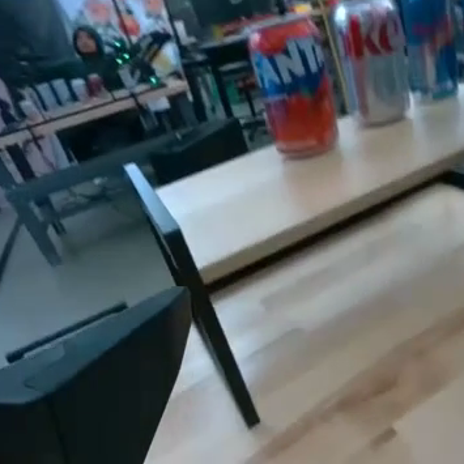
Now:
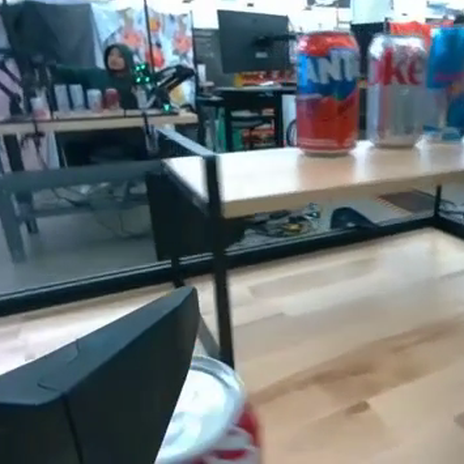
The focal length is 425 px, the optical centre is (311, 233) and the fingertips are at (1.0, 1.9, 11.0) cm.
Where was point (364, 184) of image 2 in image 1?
[358, 198]
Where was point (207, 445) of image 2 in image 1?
out of view
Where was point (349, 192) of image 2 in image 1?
[343, 210]
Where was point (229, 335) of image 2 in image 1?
[238, 375]
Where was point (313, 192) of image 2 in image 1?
[304, 225]
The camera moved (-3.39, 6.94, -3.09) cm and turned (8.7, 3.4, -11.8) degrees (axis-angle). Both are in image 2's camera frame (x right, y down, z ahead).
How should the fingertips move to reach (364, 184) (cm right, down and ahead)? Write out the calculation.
In image 1: (358, 198)
Lens distortion: small
Corrected for the turn = (358, 198) rotated by (-8.7, -3.4, 11.8) degrees = (332, 270)
Shift in y = 270 − 184 = 86 px
Pixels from centre = 270 − 233 = 37 px
Depth = (focal length × move down − pixels from centre × move ahead) / shift = (425 × 6.94 − 37 × (-3.09)) / 86 = (2949.5 − (-114.33)) / 86 = 3063.83 / 86 = 35.6 cm
Right of the camera = (x − centre x) × depth / focal length = (364 − 311) × 35.6 / 425 = 4.4 cm
Down from the camera = (y − centre y) × depth / focal length = (184 − 233) × 35.6 / 425 = -4.1 cm
From the fingertips = (right, down, depth) − fingertips = (4.4, -4.1, 35.6) − (1.0, 1.9, 11.0) = (3.4, -6.0, 24.6) cm
Between the fingers? no
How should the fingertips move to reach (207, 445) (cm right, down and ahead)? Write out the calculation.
In image 1: out of view, so can't triangulate
Depth by eye ≈ 13.2 cm
Right of the camera = (x − centre x) × depth / focal length = (207 − 311) × 13.2 / 425 = -3.2 cm
Down from the camera = (y − centre y) × depth / focal length = (445 − 233) × 13.2 / 425 = 6.6 cm
From the fingertips = (right, down, depth) − fingertips = (-3.2, 6.6, 13.2) − (1.0, 1.9, 11.0) = (-4.2, 4.7, 2.2) cm
Between the fingers? no
